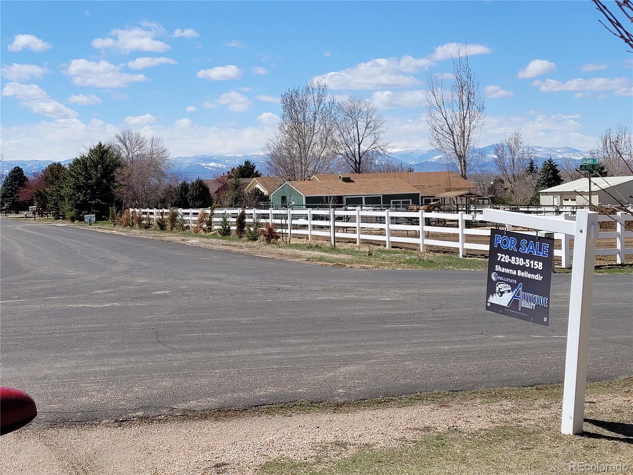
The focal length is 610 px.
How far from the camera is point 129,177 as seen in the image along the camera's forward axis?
211ft

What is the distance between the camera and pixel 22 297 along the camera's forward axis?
1238cm

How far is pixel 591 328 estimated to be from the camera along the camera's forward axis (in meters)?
8.67

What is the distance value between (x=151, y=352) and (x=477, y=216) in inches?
316

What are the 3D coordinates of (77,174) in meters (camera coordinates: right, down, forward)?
(-23.58, -6.18, 60.16)

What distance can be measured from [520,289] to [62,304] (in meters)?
9.14

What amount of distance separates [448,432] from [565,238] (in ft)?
40.6

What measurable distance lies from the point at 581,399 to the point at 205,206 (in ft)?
203

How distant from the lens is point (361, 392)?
6.16 meters

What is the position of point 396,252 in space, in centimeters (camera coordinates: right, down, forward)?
(270, 50, 2067)

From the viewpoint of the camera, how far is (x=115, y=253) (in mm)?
22859

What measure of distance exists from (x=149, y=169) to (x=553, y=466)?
223 feet

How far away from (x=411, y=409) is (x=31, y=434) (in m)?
3.36

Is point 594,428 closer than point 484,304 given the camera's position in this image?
Yes

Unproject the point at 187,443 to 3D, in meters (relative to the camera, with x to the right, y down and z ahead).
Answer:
(-1.05, 1.68, 4.98)

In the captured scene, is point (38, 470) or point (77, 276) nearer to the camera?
point (38, 470)

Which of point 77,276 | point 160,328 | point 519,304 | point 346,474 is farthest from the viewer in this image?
point 77,276

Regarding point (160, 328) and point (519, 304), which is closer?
point (519, 304)

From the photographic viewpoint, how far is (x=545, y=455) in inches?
176

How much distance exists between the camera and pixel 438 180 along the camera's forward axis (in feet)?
244

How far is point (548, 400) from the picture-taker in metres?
5.82

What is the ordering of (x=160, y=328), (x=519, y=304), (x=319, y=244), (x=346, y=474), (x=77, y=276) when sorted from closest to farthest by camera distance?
(x=346, y=474) < (x=519, y=304) < (x=160, y=328) < (x=77, y=276) < (x=319, y=244)

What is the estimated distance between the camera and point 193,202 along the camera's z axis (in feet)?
215
